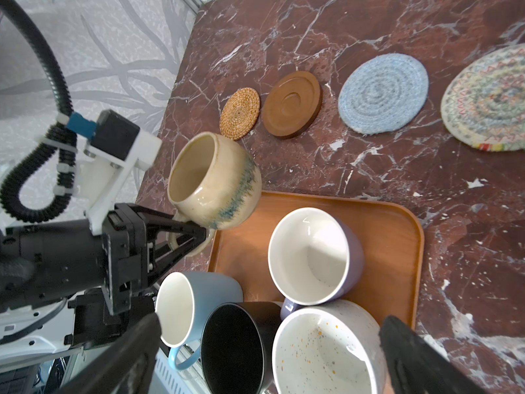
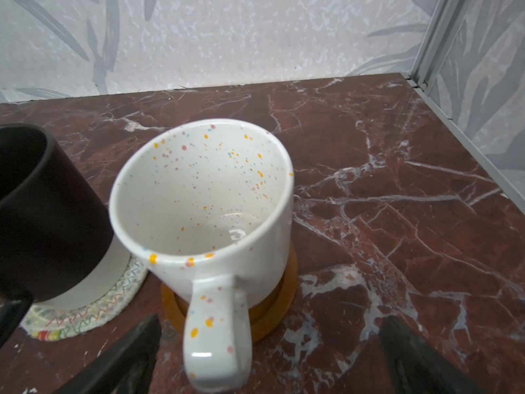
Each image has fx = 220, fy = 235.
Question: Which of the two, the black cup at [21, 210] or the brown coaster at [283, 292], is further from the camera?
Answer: brown coaster

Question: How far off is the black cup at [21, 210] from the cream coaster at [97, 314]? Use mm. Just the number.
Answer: 100

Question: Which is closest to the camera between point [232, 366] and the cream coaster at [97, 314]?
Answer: point [232, 366]

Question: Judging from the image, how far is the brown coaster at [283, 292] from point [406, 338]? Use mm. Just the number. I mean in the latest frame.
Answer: 97

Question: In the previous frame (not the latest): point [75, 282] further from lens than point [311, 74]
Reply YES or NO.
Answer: NO

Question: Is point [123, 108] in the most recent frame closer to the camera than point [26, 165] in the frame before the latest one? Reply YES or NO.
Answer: NO

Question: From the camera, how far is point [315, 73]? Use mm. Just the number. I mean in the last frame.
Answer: 422

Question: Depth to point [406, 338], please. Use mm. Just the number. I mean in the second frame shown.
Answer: 76

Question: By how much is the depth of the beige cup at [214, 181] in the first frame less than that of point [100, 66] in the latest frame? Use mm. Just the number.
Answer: 191

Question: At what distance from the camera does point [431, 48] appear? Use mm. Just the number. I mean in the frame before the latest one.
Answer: 271

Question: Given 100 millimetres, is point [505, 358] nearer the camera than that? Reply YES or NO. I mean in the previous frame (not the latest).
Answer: NO

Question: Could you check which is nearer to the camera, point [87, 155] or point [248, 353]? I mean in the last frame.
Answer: point [248, 353]

